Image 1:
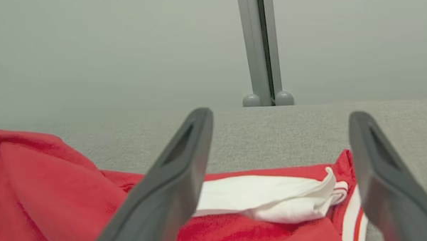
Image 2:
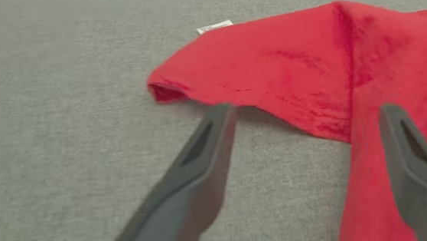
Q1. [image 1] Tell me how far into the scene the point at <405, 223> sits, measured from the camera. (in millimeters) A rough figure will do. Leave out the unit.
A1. 68

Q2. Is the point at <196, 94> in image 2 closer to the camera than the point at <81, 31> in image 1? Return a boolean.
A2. true

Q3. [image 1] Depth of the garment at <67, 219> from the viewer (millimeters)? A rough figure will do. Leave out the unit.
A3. 247

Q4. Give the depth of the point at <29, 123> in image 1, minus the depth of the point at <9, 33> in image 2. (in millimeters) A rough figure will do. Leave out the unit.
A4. 264

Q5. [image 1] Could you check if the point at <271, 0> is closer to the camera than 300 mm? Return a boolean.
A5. false

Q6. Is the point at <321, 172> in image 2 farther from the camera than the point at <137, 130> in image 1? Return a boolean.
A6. false

